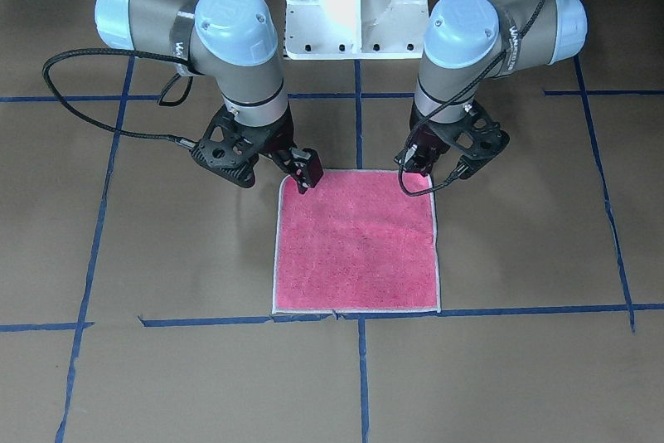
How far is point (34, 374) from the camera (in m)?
0.78
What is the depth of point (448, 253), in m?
0.88
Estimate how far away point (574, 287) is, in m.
0.87
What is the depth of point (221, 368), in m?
0.79
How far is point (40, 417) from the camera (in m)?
0.76
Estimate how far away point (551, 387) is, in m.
0.81
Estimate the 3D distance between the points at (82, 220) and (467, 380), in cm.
62.5
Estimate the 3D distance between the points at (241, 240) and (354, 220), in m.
0.17
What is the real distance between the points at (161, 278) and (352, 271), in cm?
28.0
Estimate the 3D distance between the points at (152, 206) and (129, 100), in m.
0.21
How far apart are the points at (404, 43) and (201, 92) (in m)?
0.36
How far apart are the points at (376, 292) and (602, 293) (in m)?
0.34
